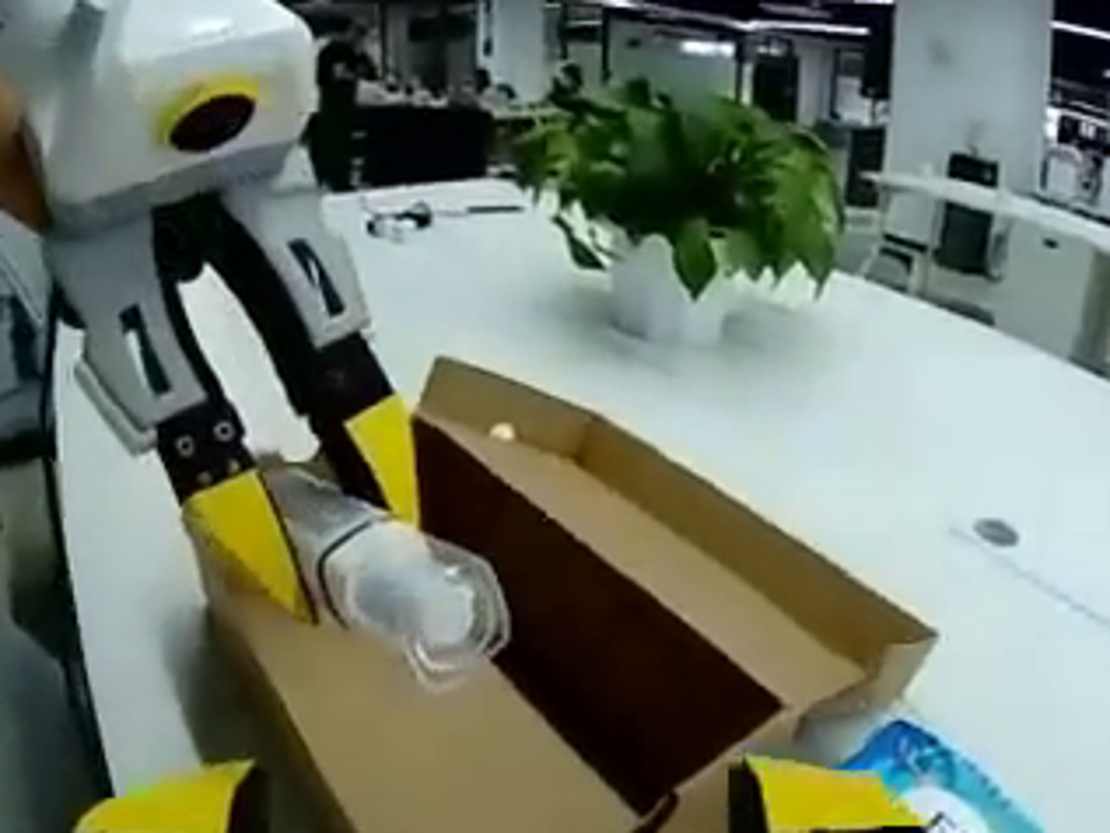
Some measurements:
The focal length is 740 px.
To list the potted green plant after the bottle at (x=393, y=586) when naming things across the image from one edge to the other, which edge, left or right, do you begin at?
left
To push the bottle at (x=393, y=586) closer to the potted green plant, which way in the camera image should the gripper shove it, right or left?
right
